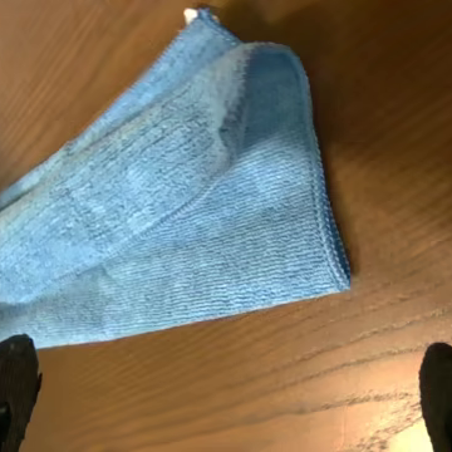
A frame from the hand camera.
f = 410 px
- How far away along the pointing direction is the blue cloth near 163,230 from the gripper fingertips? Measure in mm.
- 115 millimeters
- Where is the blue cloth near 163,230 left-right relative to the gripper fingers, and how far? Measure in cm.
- Left: 3.2 centimeters
